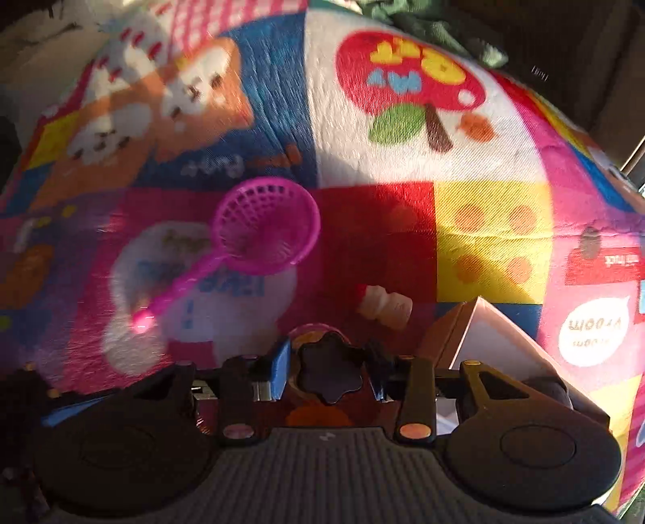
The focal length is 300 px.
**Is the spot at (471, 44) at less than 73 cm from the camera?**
Yes

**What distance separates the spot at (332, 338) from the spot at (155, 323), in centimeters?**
13.8 cm

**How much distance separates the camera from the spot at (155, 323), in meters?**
0.190 m

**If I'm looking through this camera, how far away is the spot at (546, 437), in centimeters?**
4.3 cm

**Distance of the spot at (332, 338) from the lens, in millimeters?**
135 mm

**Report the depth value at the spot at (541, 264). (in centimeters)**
19.8 cm

